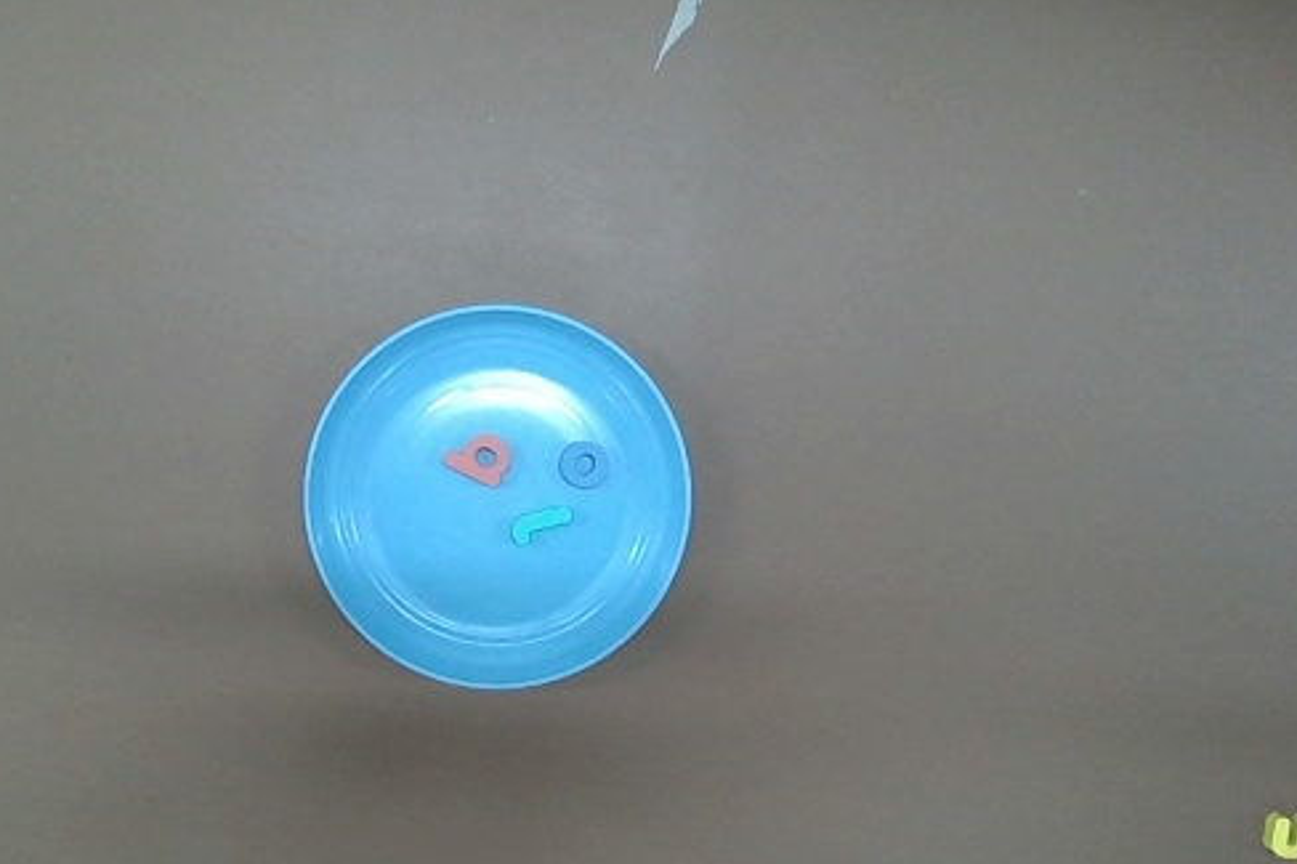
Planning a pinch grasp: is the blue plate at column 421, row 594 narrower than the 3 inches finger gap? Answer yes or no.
no
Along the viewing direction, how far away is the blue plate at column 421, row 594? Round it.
roughly 0.55 metres
